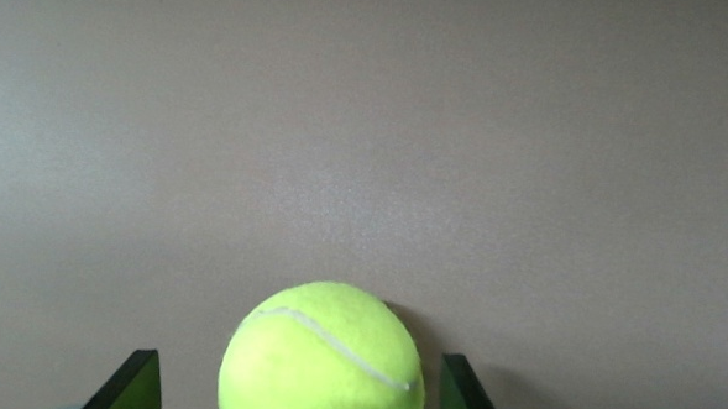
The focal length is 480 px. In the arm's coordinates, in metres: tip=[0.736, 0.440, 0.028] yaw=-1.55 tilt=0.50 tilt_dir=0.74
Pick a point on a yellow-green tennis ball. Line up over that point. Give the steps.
Yellow-green tennis ball: pixel (320, 386)
Spot straight below the gripper: (303, 365)
Gap right in the picture: about 0.013 m
Gap up in the picture: about -0.004 m
Picture right, in the arm's axes = (cos(yaw), sin(yaw)) = (cos(-1.55), sin(-1.55)) = (0.021, -1.000)
Picture up, in the arm's axes = (-sin(yaw), cos(yaw)) = (1.000, 0.021)
Move = gap right * picture right + gap up * picture up = 0.013 * (0.021, -1.000) + (-0.004) * (1.000, 0.021) = (-0.004, -0.013) m
Target = tip + move = (0.736, 0.440) + (-0.004, -0.013) = (0.732, 0.427) m
Length of the move = sqrt((-0.004)^2 + (-0.013)^2) = 0.014 m
Already lined up (within 0.02 m)? 0.014 < 0.02, so yes
